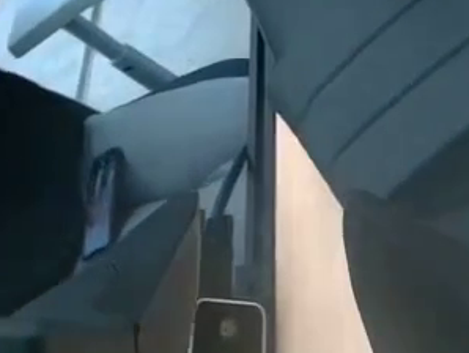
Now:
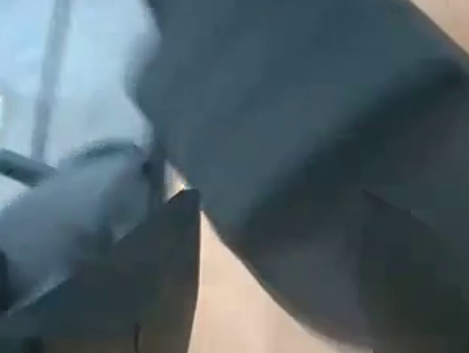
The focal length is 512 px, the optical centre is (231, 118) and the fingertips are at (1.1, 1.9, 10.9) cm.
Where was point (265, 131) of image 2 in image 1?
[403, 125]
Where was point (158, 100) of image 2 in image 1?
[289, 95]
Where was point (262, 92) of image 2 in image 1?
[399, 94]
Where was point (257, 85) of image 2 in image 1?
[394, 88]
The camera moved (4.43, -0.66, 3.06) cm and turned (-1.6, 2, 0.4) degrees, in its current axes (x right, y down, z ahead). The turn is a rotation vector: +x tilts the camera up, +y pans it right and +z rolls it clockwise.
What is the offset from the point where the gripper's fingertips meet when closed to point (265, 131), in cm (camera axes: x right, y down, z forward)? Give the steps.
In image 1: (403, 125)
Lens distortion: small
Corrected for the turn = (403, 125) rotated by (1.6, -2, -0.4) degrees = (383, 110)
Parallax in x = 383 - 265 = 118 px
Pixels from centre = 383 - 231 = 152 px
Depth = (focal length · move right - pixels from centre · move ahead) / parallax = (512 · 4.43 - 152 · 3.06) / 118 = (2268.16 - 465.12) / 118 = 1803.04 / 118 = 15.3 cm
Right of the camera = (x - centre x) · depth / focal length = (265 - 231) · 15.3 / 512 = 1.0 cm
Down from the camera = (y - centre y) · depth / focal length = (131 - 118) · 15.3 / 512 = 0.4 cm
Offset = (right, down, depth) - fingertips = (1.0, 0.4, 15.3) - (1.1, 1.9, 10.9) = (-0.1, -1.5, 4.4) cm
Between the fingers? no
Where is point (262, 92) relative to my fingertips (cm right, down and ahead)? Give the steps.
In image 1: (399, 94)
Lens distortion: small
Corrected for the turn = (399, 94) rotated by (1.6, -2, -0.4) degrees = (379, 79)
Parallax in x = 379 - 262 = 117 px
Pixels from centre = 379 - 231 = 148 px
Depth = (focal length · move right - pixels from centre · move ahead) / parallax = (512 · 4.43 - 148 · 3.06) / 117 = (2268.16 - 452.88) / 117 = 1815.28 / 117 = 15.5 cm
Right of the camera = (x - centre x) · depth / focal length = (262 - 231) · 15.5 / 512 = 0.9 cm
Down from the camera = (y - centre y) · depth / focal length = (92 - 118) · 15.5 / 512 = -0.8 cm
Offset = (right, down, depth) - fingertips = (0.9, -0.8, 15.5) - (1.1, 1.9, 10.9) = (-0.2, -2.7, 4.6) cm
Between the fingers? no
